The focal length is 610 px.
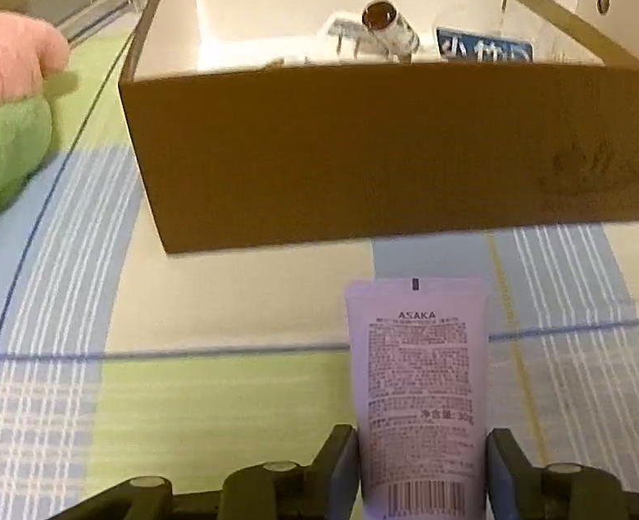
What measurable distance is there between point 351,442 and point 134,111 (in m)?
0.197

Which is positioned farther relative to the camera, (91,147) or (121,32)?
(121,32)

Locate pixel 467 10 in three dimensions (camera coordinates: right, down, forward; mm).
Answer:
(122, -220, 492)

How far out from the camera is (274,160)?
302 millimetres

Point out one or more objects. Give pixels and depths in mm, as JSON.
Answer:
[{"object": "small bottle", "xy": [389, 22], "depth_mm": 387}, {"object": "pale lilac tube", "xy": [418, 379], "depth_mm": 154}, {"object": "open brown box", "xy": [426, 174], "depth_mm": 315}]

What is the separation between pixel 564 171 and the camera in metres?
0.319

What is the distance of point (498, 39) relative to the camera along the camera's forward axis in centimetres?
40.6

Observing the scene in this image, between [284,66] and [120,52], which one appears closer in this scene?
[284,66]

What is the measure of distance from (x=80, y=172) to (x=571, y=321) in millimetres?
332

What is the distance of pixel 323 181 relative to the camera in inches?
12.41

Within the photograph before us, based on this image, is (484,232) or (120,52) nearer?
(484,232)

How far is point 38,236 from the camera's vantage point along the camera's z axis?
0.366 m

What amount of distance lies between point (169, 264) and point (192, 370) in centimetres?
7.3

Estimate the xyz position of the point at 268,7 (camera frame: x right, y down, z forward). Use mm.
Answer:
(-49, -210, 482)

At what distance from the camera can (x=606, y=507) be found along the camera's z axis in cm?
8.0

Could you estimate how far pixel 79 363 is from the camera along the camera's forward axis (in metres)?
0.305

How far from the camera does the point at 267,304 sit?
0.326 meters

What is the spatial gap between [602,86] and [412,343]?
0.194 m
